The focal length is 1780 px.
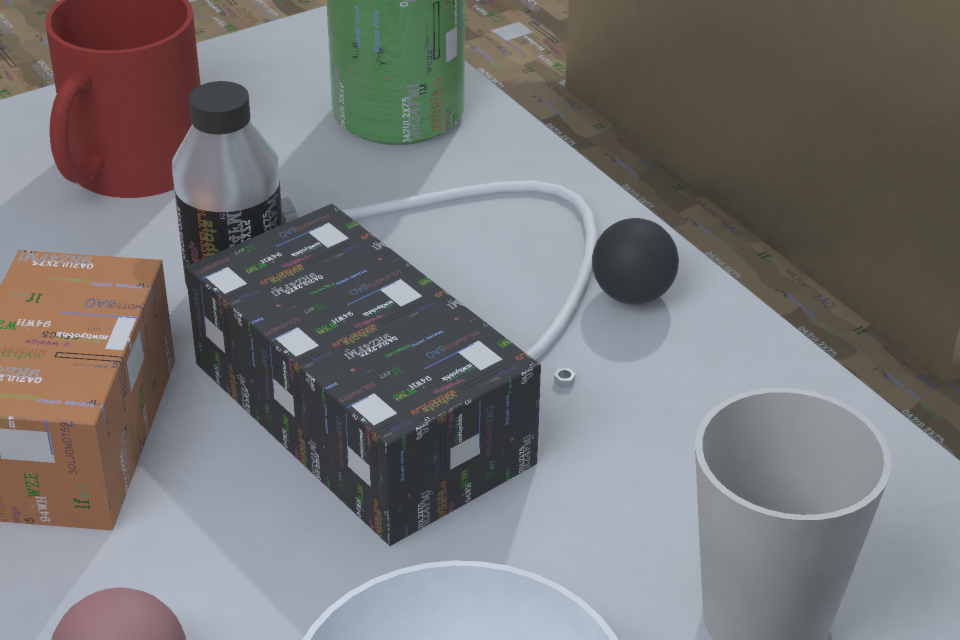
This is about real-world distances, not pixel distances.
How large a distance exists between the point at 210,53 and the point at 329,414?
17.13 inches

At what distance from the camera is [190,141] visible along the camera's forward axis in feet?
2.964

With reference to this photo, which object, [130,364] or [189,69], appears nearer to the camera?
[130,364]

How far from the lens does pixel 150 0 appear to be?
105.7 cm

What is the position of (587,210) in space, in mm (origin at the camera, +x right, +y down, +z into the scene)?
(62, -63, 1033)

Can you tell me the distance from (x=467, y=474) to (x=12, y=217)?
13.94 inches

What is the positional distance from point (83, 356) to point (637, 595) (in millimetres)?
278

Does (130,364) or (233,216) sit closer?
(130,364)

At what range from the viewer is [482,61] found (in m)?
2.527

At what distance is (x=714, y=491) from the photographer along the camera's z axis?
72.0 centimetres

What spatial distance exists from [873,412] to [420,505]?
9.60 inches

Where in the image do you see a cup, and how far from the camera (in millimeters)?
[788, 473], 784 millimeters

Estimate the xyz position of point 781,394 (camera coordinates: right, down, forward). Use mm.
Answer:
(129, 32, 763)

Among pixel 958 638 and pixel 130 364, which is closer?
pixel 958 638

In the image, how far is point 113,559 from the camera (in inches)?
32.34

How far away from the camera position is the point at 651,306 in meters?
0.973

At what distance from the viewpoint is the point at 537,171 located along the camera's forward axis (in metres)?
1.076

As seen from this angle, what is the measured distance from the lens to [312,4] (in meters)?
2.653

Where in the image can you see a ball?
(635,261)
